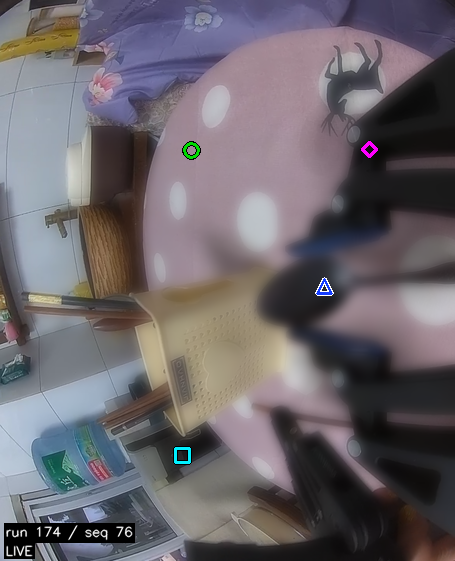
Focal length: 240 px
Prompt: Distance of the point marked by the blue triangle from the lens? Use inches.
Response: about 4.5 inches

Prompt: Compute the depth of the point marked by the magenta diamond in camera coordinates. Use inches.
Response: about 2.5 inches

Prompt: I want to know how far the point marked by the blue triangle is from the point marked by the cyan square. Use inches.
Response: about 40.5 inches

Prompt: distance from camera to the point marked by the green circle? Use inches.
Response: about 13.7 inches

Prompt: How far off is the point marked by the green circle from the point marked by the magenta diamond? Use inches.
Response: about 13.6 inches

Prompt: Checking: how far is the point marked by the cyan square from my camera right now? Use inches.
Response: about 31.4 inches

